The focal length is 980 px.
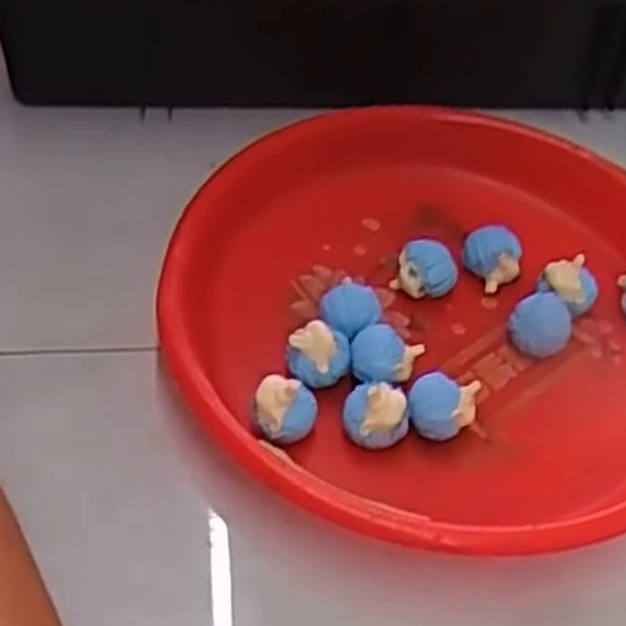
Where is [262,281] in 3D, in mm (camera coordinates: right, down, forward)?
(-24, -15, 464)

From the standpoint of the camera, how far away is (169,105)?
543mm

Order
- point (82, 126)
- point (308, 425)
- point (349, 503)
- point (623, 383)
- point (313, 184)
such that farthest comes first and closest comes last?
point (82, 126) > point (313, 184) > point (623, 383) > point (308, 425) > point (349, 503)

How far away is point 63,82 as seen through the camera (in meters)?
0.53

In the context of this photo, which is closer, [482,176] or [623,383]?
[623,383]

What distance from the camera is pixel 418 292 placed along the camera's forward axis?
461 mm

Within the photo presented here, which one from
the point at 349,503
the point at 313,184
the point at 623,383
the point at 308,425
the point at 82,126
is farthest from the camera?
the point at 82,126

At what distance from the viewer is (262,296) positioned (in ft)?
1.51

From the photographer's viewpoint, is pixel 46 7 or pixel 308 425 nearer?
pixel 308 425

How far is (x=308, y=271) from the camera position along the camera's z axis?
475mm

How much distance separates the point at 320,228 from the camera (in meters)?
0.49

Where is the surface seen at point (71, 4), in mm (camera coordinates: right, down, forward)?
(-121, -155, 487)

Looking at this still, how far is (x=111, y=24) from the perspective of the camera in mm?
492

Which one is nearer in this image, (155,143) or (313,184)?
(313,184)

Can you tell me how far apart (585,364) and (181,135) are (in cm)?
26.5

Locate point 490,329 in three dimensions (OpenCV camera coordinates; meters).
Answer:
(0.084, 0.008, 0.463)

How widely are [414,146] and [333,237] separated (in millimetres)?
72

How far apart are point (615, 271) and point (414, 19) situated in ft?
0.56

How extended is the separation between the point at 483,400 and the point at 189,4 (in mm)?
243

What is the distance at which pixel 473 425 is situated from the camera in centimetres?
42.0

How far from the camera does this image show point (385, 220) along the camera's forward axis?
50.6cm

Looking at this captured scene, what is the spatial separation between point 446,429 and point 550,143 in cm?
17.3

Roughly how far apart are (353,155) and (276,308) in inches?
4.14
